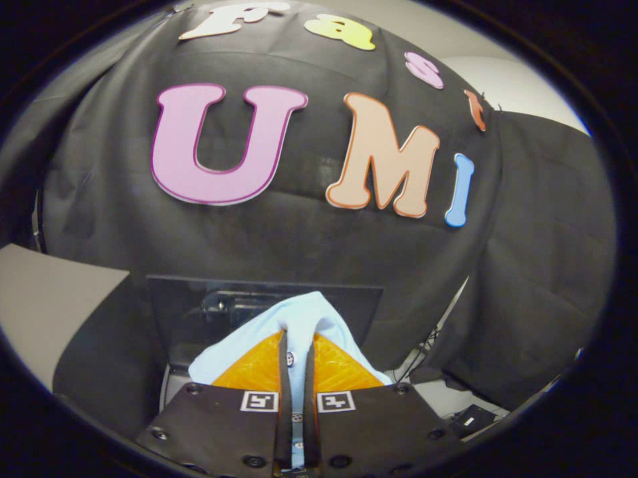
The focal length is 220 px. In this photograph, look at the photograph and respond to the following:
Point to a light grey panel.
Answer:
(40, 299)

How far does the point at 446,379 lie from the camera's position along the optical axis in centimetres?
76.2

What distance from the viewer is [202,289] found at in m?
0.24

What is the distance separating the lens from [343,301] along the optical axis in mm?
314

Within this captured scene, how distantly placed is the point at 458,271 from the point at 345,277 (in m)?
0.54

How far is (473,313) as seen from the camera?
775mm

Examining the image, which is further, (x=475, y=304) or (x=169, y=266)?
(x=475, y=304)

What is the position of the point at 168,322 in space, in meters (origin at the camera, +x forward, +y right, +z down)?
(0.231, -0.211, 0.135)

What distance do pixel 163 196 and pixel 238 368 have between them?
0.42 metres

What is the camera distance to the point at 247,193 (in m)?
0.40

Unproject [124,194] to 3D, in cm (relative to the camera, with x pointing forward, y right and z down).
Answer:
(31.1, -40.3, -11.4)

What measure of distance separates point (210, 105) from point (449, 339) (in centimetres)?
136.8

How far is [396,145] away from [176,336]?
0.62 meters

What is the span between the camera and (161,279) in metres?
0.21

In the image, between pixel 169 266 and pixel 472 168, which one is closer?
pixel 169 266

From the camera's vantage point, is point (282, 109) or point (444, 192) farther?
point (444, 192)

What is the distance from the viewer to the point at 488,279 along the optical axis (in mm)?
733

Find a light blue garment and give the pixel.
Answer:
(306,315)

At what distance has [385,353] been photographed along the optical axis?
0.75m
